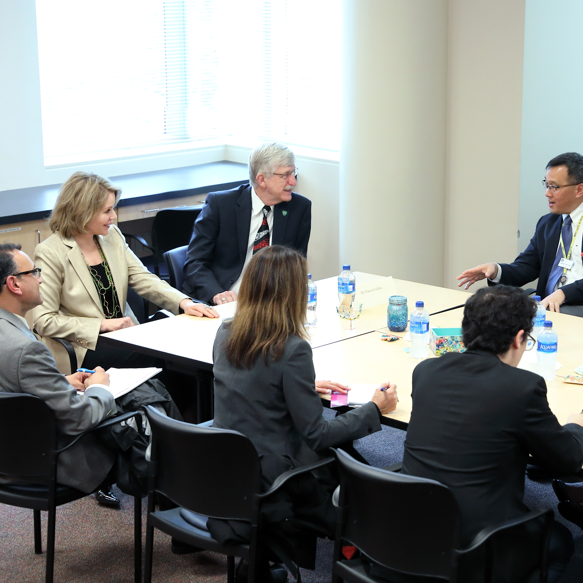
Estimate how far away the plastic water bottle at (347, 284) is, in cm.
383.0
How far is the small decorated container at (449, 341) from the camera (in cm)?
331.6
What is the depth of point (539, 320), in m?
3.57
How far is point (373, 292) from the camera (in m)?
4.06
